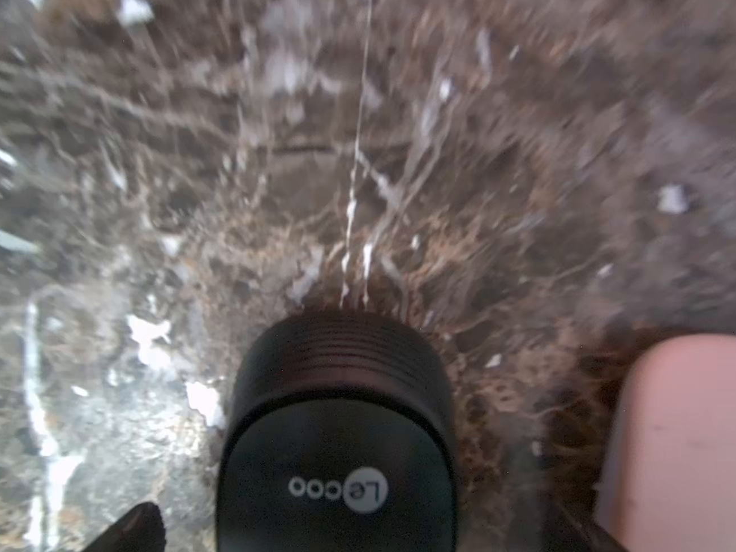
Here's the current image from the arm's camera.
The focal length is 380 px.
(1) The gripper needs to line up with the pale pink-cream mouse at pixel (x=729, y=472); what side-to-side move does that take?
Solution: right 9.1 centimeters
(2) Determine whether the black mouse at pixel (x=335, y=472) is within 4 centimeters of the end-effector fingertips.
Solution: yes
